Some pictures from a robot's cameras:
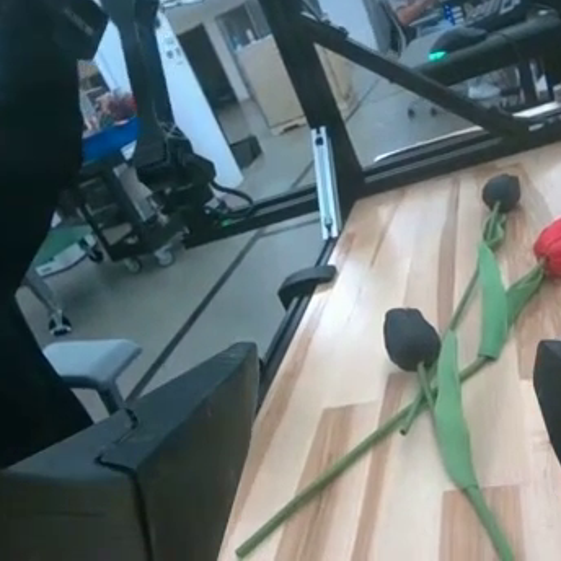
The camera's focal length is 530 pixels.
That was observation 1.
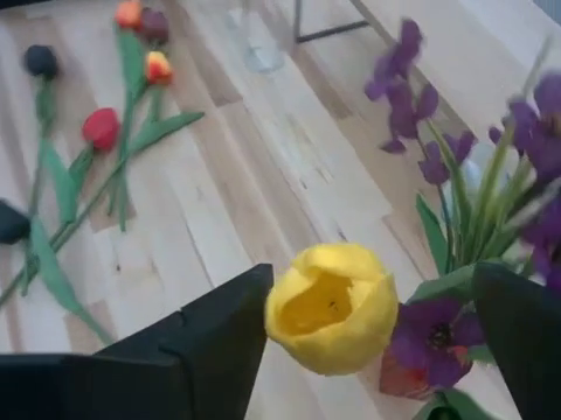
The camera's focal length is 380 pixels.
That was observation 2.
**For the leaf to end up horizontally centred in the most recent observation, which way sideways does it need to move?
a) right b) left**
a) right

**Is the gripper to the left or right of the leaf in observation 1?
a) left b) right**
a) left

